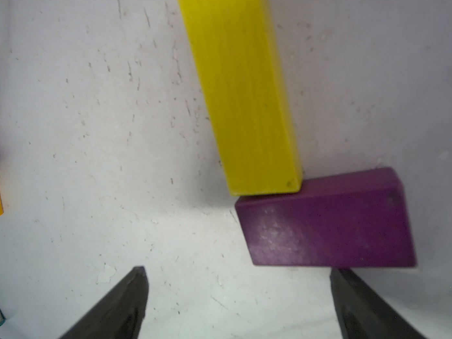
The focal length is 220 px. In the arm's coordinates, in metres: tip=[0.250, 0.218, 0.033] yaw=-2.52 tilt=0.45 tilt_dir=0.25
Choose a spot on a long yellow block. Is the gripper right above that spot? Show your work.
Long yellow block: pixel (243, 79)
Where the gripper would land: (255, 246)
Gap right in the picture ≈ -0.002 m
Gap up in the picture ≈ 0.076 m
Picture right, in the arm's axes = (cos(yaw), sin(yaw)) = (cos(-2.52), sin(-2.52)) = (-0.813, -0.582)
Picture up, in the arm's axes = (-sin(yaw), cos(yaw)) = (0.582, -0.813)
Move = gap right · picture right + gap up · picture up = -0.002 · (-0.813, -0.582) + 0.076 · (0.582, -0.813) = (0.046, -0.061) m
Goal = tip + move = (0.250, 0.218) + (0.046, -0.061) = (0.296, 0.157) m
Distance to move = √(0.046² + (-0.061)²) = 0.076 m
Lined up (within 0.02 m)? 0.076 ≥ 0.02, so no
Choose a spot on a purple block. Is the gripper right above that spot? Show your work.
Purple block: pixel (327, 222)
Where the gripper would land: (255, 246)
Gap right in the picture ≈ 0.032 m
Gap up in the picture ≈ 0.030 m
Picture right, in the arm's axes = (cos(yaw), sin(yaw)) = (cos(-2.52), sin(-2.52)) = (-0.813, -0.582)
Picture up, in the arm's axes = (-sin(yaw), cos(yaw)) = (0.582, -0.813)
Move = gap right · picture right + gap up · picture up = 0.032 · (-0.813, -0.582) + 0.030 · (0.582, -0.813) = (-0.009, -0.043) m
Goal = tip + move = (0.250, 0.218) + (-0.009, -0.043) = (0.241, 0.175) m
Distance to move = √((-0.009)² + (-0.043)²) = 0.044 m
Lined up (within 0.02 m)? 0.044 ≥ 0.02, so no
